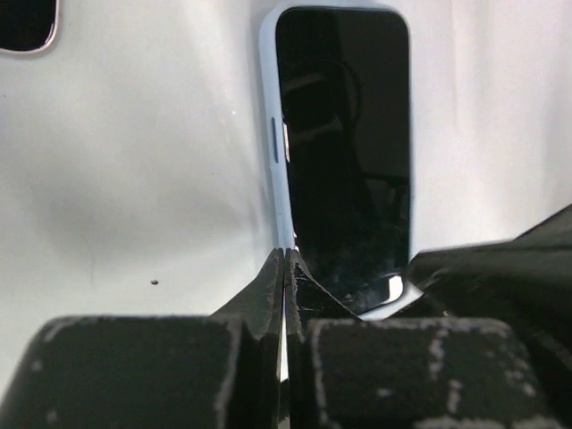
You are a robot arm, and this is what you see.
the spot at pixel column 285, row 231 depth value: 16.0 cm.
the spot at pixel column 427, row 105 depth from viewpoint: 19.3 cm.
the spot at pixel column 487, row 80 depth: 21.1 cm.
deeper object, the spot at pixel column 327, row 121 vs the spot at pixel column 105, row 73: The spot at pixel column 327, row 121.
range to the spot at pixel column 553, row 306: 11.2 cm.
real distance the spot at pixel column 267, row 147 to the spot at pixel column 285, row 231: 3.8 cm.
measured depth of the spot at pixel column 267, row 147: 15.4 cm.
